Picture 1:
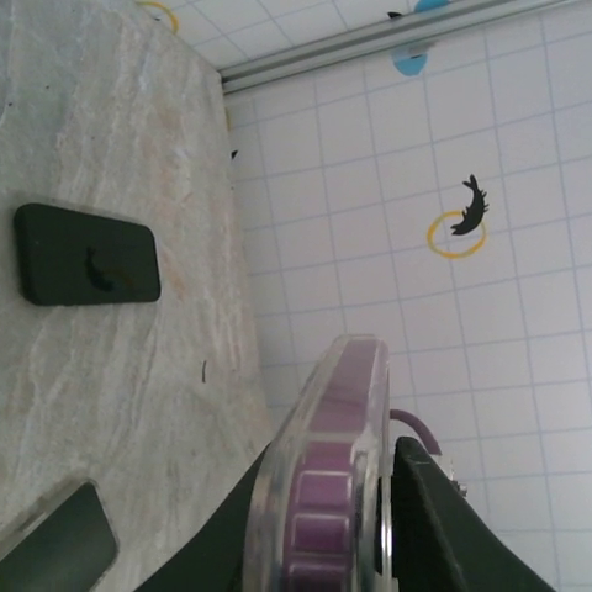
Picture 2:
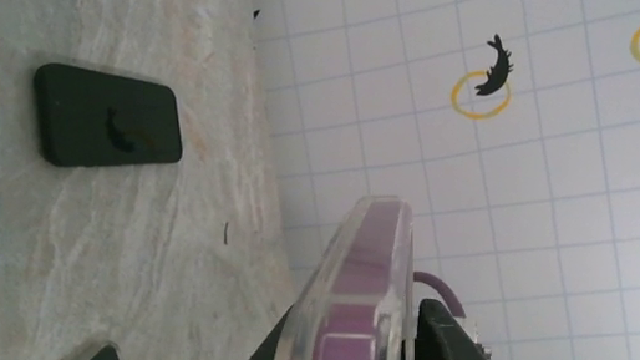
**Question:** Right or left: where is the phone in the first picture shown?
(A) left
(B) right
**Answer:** A

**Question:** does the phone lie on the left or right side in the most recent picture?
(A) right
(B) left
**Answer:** B

